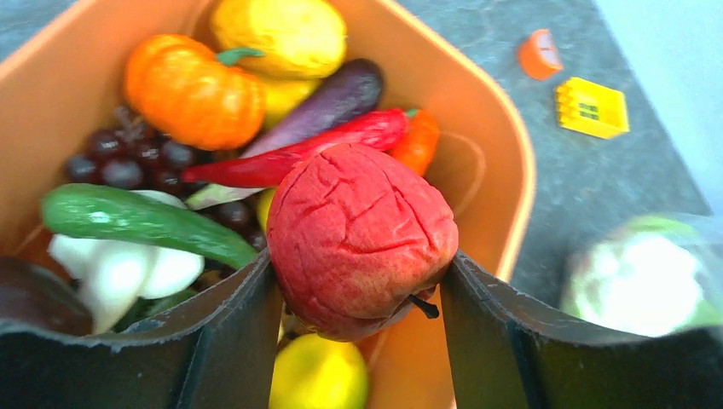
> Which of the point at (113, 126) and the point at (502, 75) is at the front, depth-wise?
The point at (113, 126)
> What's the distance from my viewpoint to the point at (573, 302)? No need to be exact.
375 millimetres
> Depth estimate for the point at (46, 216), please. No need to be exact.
183 millimetres
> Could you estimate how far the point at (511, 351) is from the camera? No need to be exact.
73 millimetres
